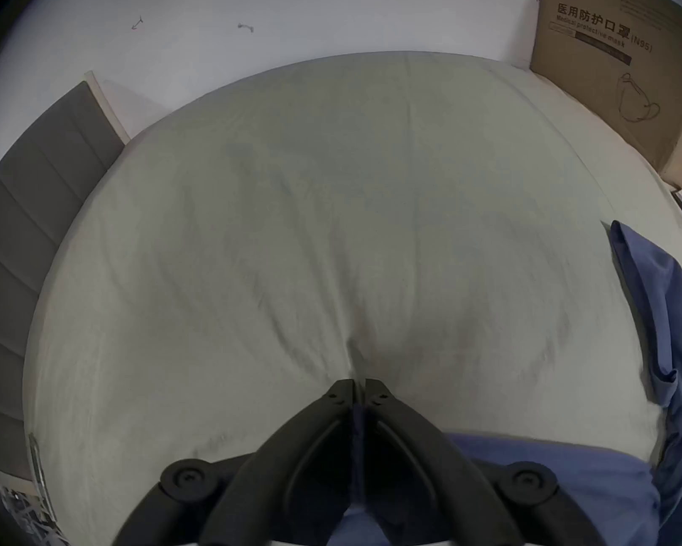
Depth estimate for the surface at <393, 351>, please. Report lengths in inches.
It's about 4.3 inches away.
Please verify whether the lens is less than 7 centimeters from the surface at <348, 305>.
No
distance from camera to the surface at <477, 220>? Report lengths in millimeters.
Maybe 140 millimeters.
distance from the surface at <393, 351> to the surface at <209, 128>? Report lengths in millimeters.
About 421 millimeters.
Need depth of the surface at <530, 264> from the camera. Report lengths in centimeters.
Roughly 11.8 centimeters.
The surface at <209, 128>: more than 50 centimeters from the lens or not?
No
